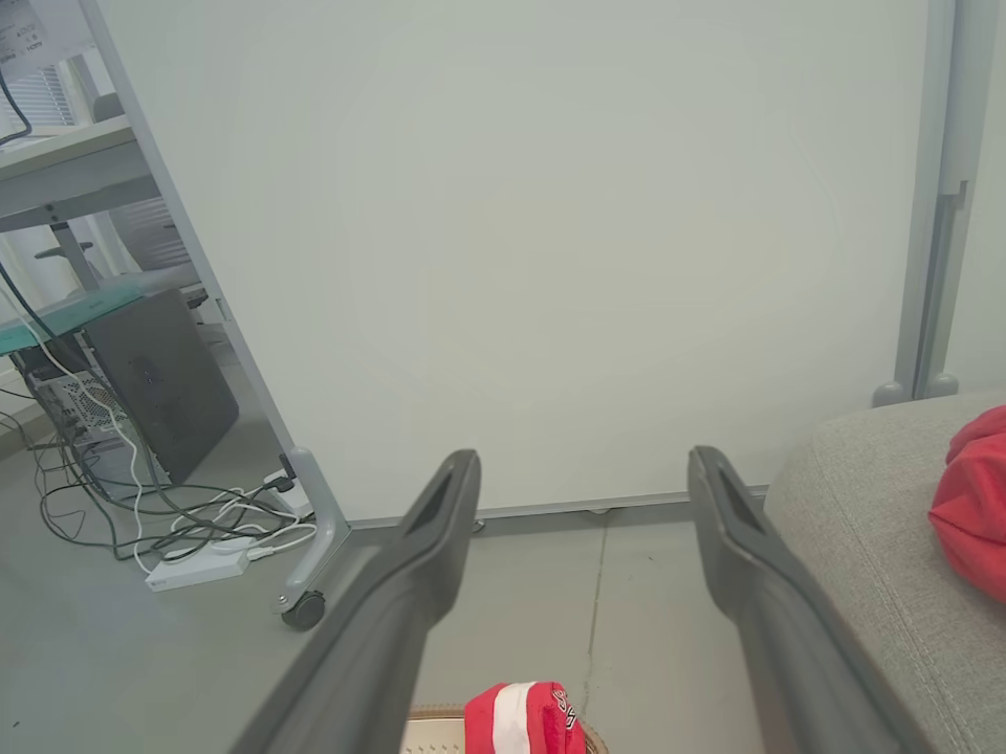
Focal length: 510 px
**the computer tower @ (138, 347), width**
20.2 in.

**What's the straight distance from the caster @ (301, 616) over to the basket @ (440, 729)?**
17.7 in.

